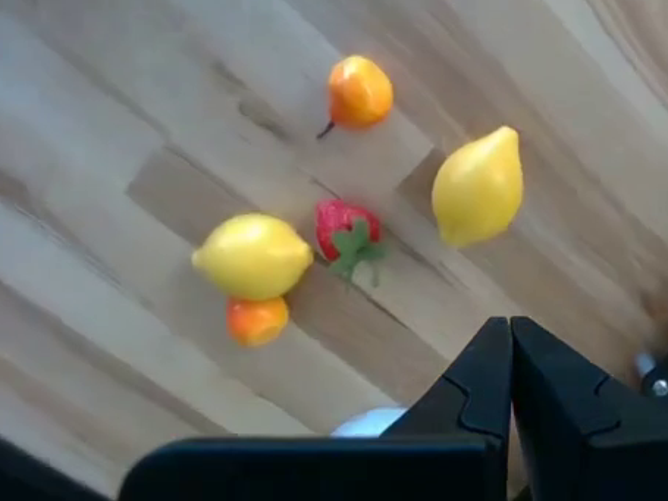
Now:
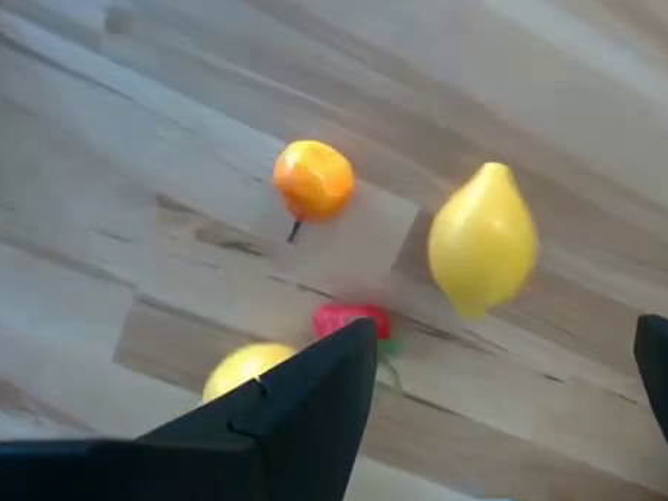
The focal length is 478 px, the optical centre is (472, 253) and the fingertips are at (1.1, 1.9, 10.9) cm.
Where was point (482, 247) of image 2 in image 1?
[480, 192]
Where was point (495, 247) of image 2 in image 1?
[491, 196]
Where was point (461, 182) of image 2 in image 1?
[478, 135]
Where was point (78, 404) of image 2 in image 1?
[82, 222]
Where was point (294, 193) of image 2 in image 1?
[342, 99]
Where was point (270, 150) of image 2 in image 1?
[327, 55]
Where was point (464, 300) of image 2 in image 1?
[451, 229]
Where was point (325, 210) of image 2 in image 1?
[361, 122]
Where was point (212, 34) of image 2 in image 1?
out of view
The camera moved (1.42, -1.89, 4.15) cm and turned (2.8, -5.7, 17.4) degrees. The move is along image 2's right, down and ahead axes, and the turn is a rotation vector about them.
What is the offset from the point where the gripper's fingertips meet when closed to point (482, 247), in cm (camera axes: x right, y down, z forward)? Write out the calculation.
Same point in image 1: (480, 192)
Lens distortion: small
Corrected for the turn = (480, 192) rotated by (-2.8, 5.7, -17.4) degrees = (512, 208)
Parallax in y = 208 − 247 = -39 px
Pixels from centre = 208 − 253 = -45 px
Depth = (focal length × move down − pixels from centre × move ahead) / parallax = (478 × (-1.89) − (-45) × 4.15) / (-39) = (-903.42 − (-186.75)) / (-39) = -716.67 / (-39) = 18.4 cm
Right of the camera = (x − centre x) × depth / focal length = (482 − 472) × 18.4 / 478 = 0.4 cm
Down from the camera = (y − centre y) × depth / focal length = (247 − 253) × 18.4 / 478 = -0.2 cm
From the fingertips = (right, down, depth) − fingertips = (0.4, -0.2, 18.4) − (1.1, 1.9, 10.9) = (-0.7, -2.1, 7.5) cm
Would the fingertips close on that exact spot? no
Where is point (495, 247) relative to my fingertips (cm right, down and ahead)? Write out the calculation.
Same point in image 1: (491, 196)
Lens distortion: small
Corrected for the turn = (491, 196) rotated by (-2.8, 5.7, -17.4) degrees = (524, 209)
Parallax in y = 209 − 247 = -38 px
Pixels from centre = 209 − 253 = -44 px
Depth = (focal length × move down − pixels from centre × move ahead) / parallax = (478 × (-1.89) − (-44) × 4.15) / (-38) = (-903.42 − (-182.6)) / (-38) = -720.82 / (-38) = 19.0 cm
Right of the camera = (x − centre x) × depth / focal length = (495 − 472) × 19.0 / 478 = 0.9 cm
Down from the camera = (y − centre y) × depth / focal length = (247 − 253) × 19.0 / 478 = -0.2 cm
From the fingertips = (right, down, depth) − fingertips = (0.9, -0.2, 19.0) − (1.1, 1.9, 10.9) = (-0.2, -2.1, 8.1) cm
Would the fingertips close on that exact spot? no
